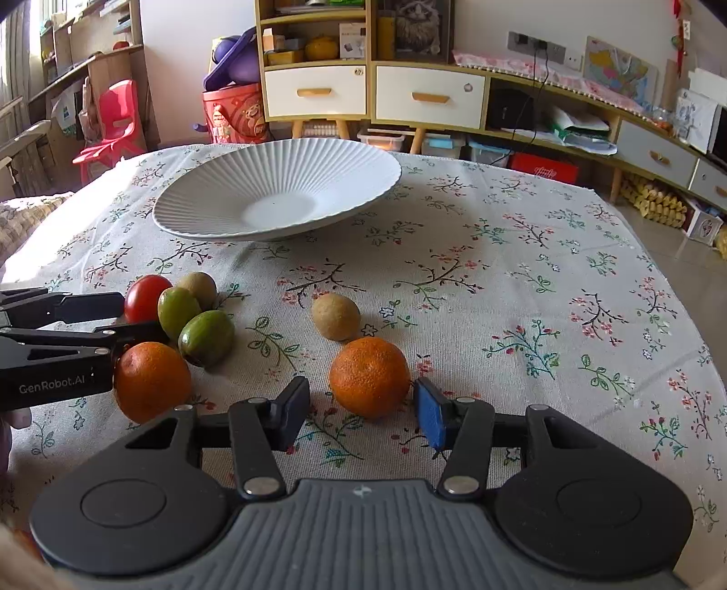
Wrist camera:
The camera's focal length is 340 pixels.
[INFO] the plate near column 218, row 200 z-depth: 279 millimeters
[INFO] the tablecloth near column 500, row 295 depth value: 213 millimeters
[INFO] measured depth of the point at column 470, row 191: 332 millimeters
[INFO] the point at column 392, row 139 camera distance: 1100 millimeters
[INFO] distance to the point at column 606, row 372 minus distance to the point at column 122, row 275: -64 millimeters
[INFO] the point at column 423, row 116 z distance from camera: 985 millimeters
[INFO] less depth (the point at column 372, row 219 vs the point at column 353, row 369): the point at column 353, row 369
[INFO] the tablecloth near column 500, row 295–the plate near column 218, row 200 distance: 250 millimeters
